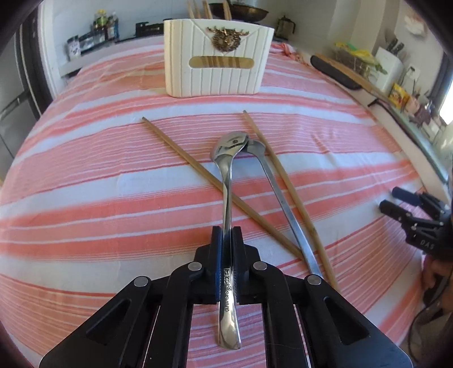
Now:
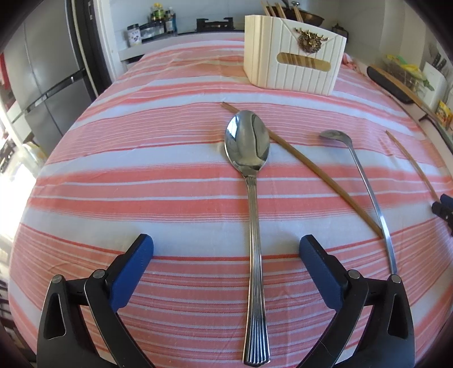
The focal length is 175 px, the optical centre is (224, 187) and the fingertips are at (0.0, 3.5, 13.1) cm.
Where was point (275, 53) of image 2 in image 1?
[187, 58]
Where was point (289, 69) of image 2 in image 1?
[205, 73]
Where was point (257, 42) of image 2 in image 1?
[168, 48]
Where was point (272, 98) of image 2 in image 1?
[184, 109]
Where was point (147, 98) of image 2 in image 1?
[70, 127]
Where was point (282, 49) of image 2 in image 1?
[195, 53]
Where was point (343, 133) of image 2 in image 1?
[251, 139]
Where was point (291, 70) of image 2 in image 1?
[207, 74]
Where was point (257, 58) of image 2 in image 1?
[169, 67]
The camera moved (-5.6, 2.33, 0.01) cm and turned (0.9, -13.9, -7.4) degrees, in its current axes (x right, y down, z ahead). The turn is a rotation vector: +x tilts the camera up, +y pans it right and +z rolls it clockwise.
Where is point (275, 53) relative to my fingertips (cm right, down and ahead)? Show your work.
Same point in image 1: (187, 58)
Lens distortion: too large to triangulate
Depth by eye ≈ 19.5 cm
Right of the camera ≈ 7.5 cm
Down from the camera ≈ -19.9 cm
Offset = (right, down, depth) - fingertips = (7.5, -19.9, 19.5) - (0.0, 3.5, 13.1) = (7.5, -23.4, 6.4) cm
Is that point where the fingertips would close? no
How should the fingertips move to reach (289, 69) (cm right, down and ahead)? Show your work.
Same point in image 1: (205, 73)
Lens distortion: too large to triangulate
Depth by eye ≈ 21.5 cm
Right of the camera ≈ 10.1 cm
Down from the camera ≈ -18.4 cm
Offset = (right, down, depth) - fingertips = (10.1, -18.4, 21.5) - (0.0, 3.5, 13.1) = (10.1, -21.9, 8.4) cm
Is that point where the fingertips would close? no
